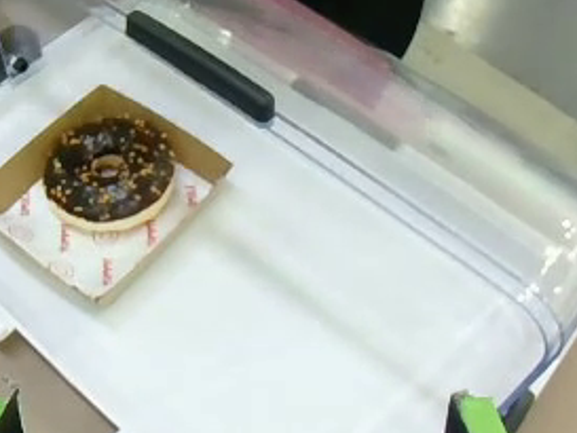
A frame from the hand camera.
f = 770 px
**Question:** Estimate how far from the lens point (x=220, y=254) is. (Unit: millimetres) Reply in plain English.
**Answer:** Roughly 524mm.

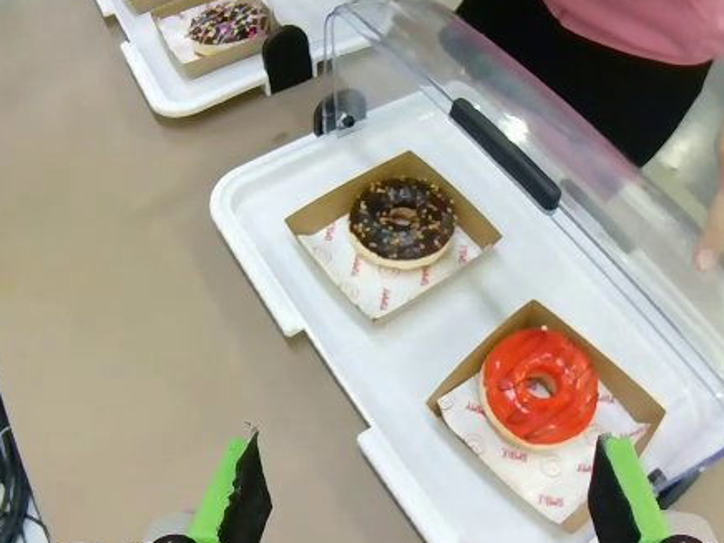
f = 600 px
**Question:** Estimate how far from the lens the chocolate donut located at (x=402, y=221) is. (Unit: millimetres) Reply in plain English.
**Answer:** Roughly 522mm.

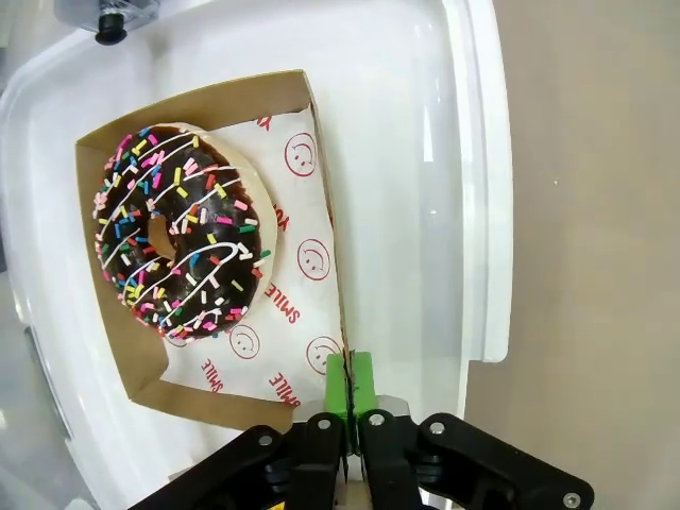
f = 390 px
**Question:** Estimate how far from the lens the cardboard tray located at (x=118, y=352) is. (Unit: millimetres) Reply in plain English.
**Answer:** Roughly 168mm.

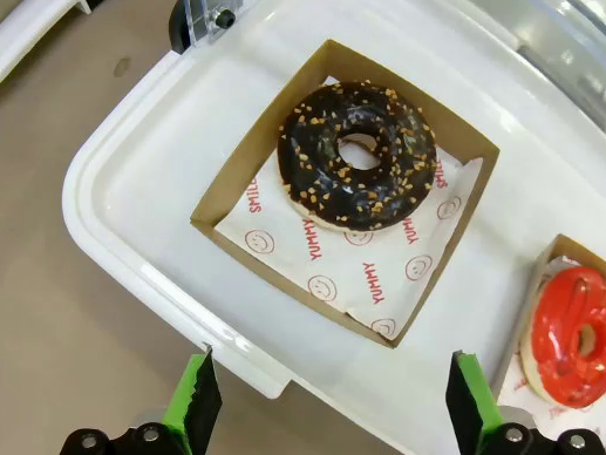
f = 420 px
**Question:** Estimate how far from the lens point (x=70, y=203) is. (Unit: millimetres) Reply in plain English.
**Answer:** Roughly 222mm.

